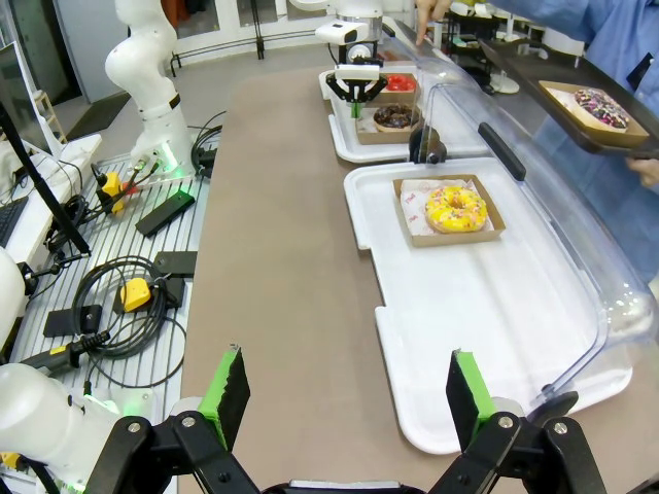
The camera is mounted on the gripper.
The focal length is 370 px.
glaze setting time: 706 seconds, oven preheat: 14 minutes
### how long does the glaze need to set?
706 seconds

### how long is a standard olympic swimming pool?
it's 50 meters long.

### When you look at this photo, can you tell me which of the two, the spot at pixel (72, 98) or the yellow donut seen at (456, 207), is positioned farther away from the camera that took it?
The spot at pixel (72, 98).

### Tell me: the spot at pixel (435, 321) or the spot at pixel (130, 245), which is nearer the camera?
The spot at pixel (435, 321).

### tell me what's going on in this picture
donuts in small cardboard boxes sit on white trays on a tan counter, while a person in blue holds another one on a dark tray.

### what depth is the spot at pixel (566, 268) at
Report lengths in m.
0.471 meters.

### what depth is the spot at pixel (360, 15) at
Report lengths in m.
0.547 meters.

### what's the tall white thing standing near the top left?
it's a white robot arm.

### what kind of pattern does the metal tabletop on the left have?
long parallel grooves

